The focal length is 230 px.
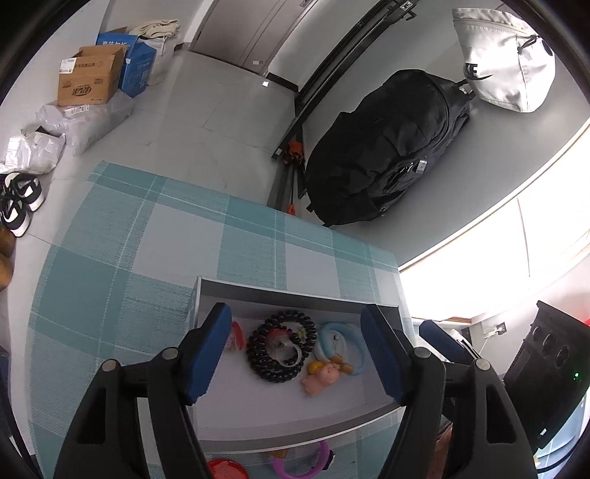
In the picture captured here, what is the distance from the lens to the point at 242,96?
1300mm

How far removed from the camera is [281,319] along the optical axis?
166 millimetres

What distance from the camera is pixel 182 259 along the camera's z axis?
0.577 ft

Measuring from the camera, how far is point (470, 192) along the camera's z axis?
327 mm

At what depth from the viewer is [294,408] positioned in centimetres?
15.8

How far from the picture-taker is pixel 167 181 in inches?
7.91

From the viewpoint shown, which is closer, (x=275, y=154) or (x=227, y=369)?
(x=227, y=369)

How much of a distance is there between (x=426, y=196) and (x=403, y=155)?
0.114 m

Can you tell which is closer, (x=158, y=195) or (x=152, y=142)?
(x=158, y=195)

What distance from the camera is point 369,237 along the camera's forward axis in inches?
22.05

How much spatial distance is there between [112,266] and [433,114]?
49.6 cm

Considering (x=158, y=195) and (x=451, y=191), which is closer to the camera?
(x=158, y=195)

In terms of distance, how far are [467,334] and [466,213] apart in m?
1.613

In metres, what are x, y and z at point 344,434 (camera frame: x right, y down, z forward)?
(0.048, 0.177, 0.162)

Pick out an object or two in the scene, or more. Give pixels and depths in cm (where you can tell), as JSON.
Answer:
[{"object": "pale tiled floor", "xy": [206, 110], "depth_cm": 100.2}, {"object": "white Nike bag", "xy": [505, 62]}, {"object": "window", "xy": [516, 250]}, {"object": "teal-and-white checked tablecloth", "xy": [110, 250], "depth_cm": 13.9}]

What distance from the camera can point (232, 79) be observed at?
1390mm

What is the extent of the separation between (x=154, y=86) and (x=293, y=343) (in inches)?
59.58

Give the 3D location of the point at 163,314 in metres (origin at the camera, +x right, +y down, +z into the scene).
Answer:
(-0.098, 0.047, 0.145)
